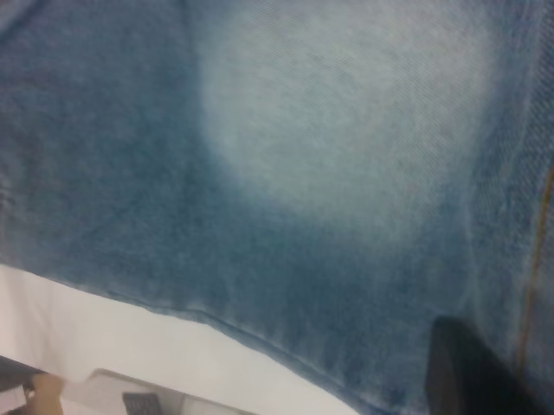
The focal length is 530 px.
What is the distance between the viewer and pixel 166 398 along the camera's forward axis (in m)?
0.393

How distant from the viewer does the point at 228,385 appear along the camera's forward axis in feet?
1.119

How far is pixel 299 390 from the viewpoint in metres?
0.298

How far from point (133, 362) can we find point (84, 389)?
96mm

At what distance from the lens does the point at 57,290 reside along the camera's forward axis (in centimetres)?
48.5

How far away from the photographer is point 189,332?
359 millimetres

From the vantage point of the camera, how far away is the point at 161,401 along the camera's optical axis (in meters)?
0.398

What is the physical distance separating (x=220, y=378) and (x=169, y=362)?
58mm

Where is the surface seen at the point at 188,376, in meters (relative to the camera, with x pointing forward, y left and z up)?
(0.373, 0.059, -0.116)

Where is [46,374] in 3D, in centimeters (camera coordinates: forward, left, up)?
(53.8, 22.9, -16.5)

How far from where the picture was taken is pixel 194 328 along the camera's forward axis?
353 mm

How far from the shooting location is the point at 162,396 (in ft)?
1.303

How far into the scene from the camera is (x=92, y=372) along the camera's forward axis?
47.2cm

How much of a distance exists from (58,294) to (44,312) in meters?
0.047

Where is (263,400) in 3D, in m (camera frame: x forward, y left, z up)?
(0.320, 0.005, -0.114)
